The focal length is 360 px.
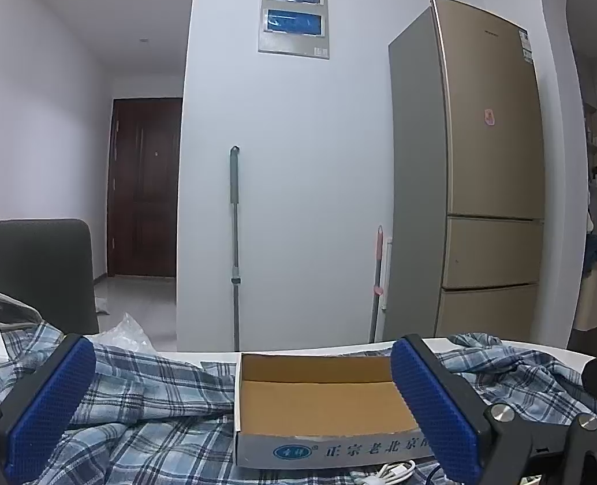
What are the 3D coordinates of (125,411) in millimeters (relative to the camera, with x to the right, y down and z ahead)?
(-157, 163, 277)

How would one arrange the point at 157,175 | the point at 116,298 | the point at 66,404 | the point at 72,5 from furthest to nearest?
the point at 157,175 > the point at 116,298 > the point at 72,5 > the point at 66,404

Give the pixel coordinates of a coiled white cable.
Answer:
[366, 482]

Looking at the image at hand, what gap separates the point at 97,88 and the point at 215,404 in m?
3.865

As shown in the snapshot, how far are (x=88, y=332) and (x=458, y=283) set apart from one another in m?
1.280

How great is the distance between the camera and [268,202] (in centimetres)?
147.6

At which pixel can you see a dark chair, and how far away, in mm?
(40, 271), 820 mm

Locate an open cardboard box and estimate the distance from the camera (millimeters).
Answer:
(325, 398), 404 millimeters

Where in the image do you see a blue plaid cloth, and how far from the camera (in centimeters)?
[152, 456], 26.0 centimeters

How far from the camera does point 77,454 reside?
20.3cm

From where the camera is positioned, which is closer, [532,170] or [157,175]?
[532,170]

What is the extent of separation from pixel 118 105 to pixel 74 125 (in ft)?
3.711

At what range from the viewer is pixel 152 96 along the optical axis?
12.111ft

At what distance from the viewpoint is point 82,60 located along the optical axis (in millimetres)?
2572

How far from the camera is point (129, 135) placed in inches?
145.49

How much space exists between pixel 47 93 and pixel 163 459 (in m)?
2.892

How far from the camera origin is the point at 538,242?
120.3cm

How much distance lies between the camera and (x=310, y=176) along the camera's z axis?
1.500m

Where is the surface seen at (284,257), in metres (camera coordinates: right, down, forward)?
(-0.060, 0.062, 1.509)

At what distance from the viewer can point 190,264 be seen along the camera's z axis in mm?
1434

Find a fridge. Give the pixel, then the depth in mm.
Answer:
(487,190), 1120 mm

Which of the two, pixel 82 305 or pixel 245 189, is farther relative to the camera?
pixel 245 189
